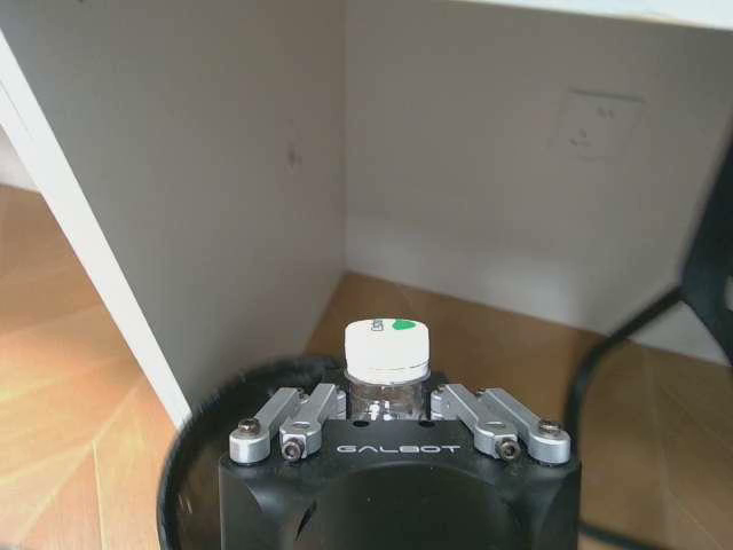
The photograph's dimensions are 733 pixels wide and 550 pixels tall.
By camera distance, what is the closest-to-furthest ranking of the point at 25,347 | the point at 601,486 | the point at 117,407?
the point at 601,486
the point at 117,407
the point at 25,347

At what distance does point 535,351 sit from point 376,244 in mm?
357

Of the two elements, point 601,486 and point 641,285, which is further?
point 641,285

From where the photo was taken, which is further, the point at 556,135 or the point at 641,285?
the point at 641,285

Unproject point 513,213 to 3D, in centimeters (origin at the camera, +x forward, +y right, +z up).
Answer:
(74.5, 25.3, 10.8)

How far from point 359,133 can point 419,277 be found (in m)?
0.31

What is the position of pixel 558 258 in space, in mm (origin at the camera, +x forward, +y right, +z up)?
(778, 343, 35)

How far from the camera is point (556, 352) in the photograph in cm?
80.6

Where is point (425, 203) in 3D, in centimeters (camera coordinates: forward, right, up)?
(79.1, 11.3, 13.2)

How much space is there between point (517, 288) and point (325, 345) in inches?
14.78

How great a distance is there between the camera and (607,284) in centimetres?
77.3

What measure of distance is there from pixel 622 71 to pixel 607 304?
40.3 centimetres

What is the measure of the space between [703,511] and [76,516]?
0.85 metres

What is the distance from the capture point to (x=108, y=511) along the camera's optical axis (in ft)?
1.90

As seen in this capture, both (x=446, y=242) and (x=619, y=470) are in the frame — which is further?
(x=446, y=242)

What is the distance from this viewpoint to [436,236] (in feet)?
2.71

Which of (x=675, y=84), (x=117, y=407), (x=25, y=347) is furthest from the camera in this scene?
(x=25, y=347)

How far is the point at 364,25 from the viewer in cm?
63.0

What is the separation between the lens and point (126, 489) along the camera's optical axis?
1.977ft

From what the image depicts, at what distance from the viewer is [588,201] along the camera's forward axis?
27.08 inches

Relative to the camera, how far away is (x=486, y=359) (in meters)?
0.79

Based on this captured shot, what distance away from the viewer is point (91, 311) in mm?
852

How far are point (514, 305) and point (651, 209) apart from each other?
29.5cm
